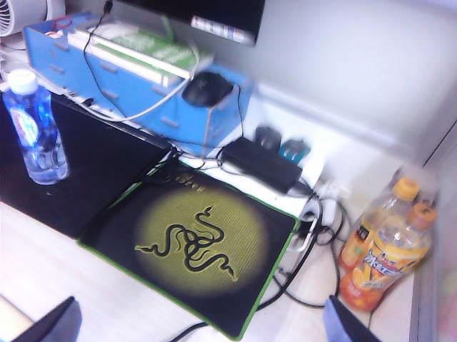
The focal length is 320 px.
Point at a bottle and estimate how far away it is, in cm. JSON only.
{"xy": [36, 128], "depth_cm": 44.6}
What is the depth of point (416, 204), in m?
0.44
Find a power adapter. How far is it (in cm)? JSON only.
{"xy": [260, 164], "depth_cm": 65.0}
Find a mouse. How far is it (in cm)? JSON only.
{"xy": [208, 88], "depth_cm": 61.8}
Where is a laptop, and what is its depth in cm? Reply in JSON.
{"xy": [93, 172], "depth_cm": 55.9}
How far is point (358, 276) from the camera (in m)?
0.52
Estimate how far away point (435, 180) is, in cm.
57.2
